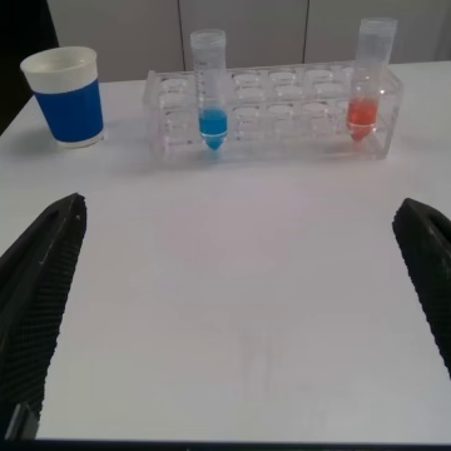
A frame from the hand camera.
How wide should I open the fingers to get around the cup at pixel (74,98) (centimetres)? Spell it out.
six centimetres
How long would the cup at pixel (74,98) be if I held it up to a ruler (centimetres)? Spell it out.
eleven centimetres
How far from the camera would you say the cup at pixel (74,98) is (centimetres)? Spell it out.
forty-two centimetres
